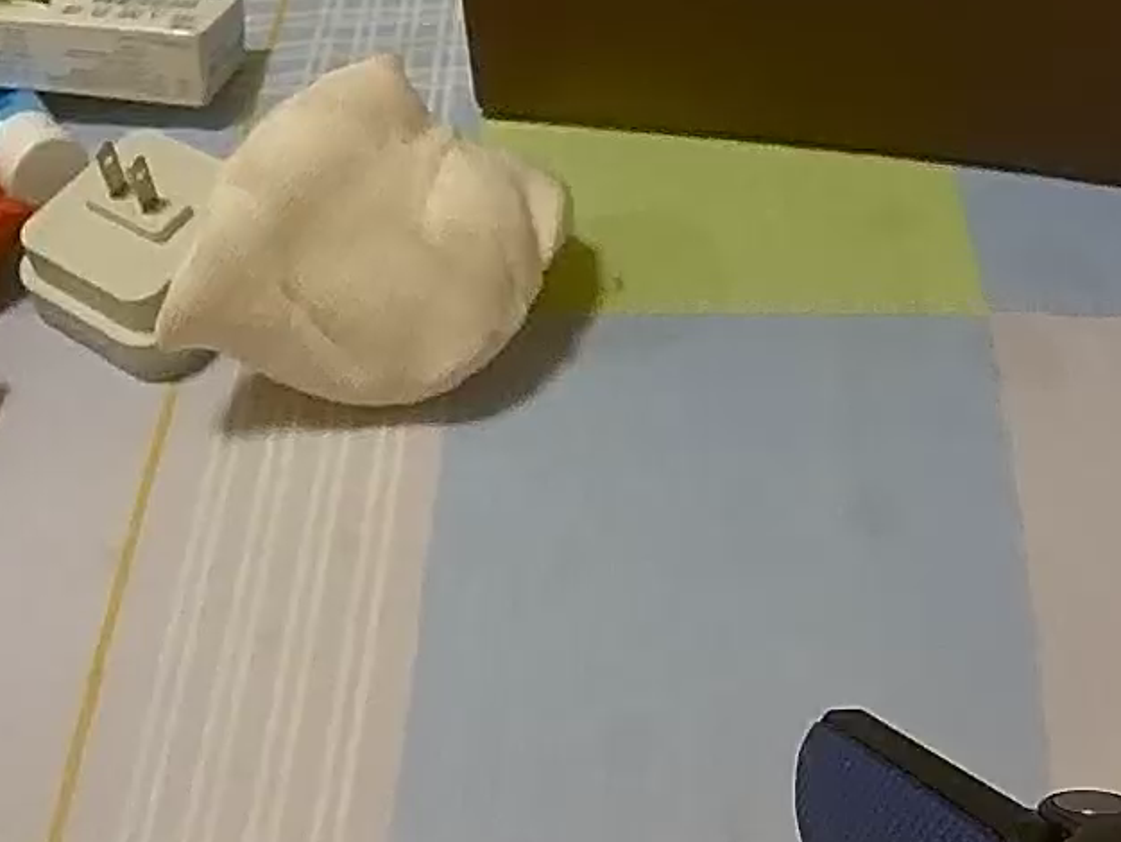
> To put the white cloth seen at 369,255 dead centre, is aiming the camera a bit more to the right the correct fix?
no
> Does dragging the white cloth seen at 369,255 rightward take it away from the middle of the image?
no
